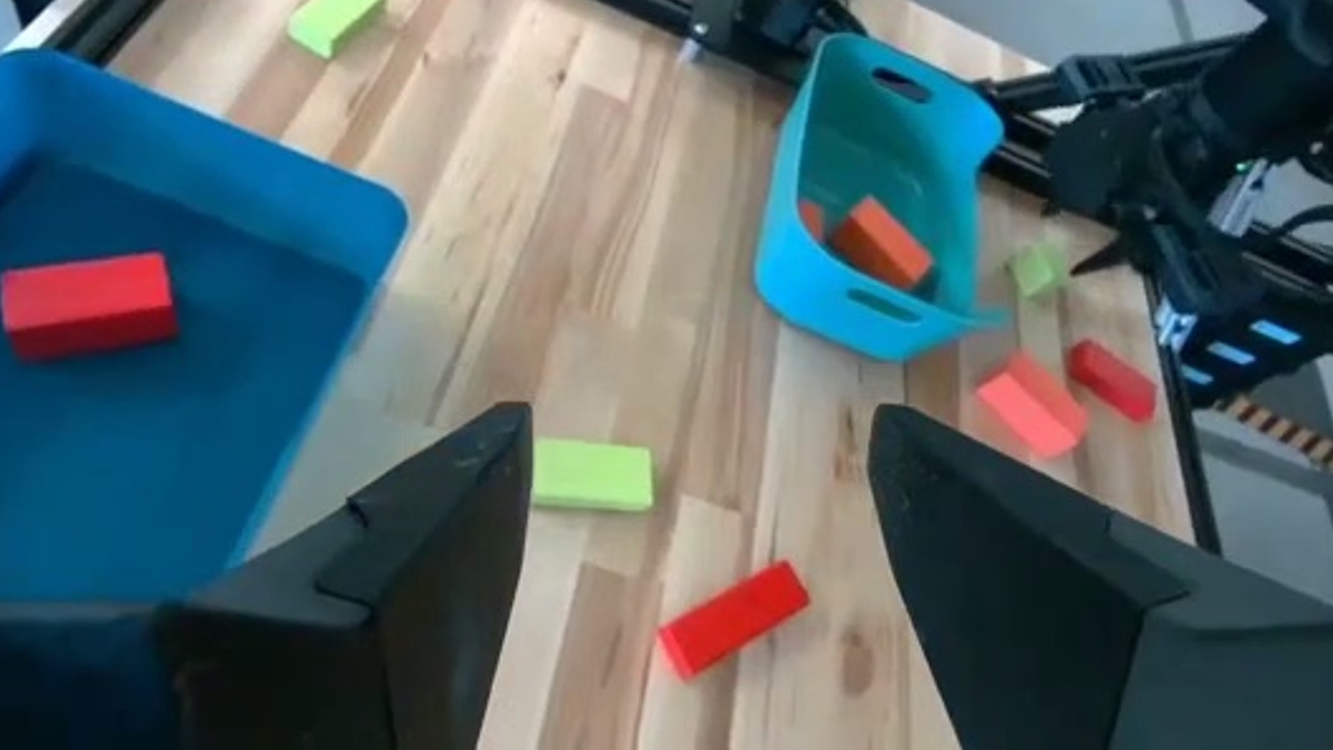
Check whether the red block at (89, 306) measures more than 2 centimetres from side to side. Yes.
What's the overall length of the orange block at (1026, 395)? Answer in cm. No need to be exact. Approx. 7 centimetres.
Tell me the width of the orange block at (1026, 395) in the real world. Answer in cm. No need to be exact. Approx. 4 centimetres.
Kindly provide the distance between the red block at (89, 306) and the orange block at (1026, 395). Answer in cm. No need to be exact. Approx. 51 centimetres.
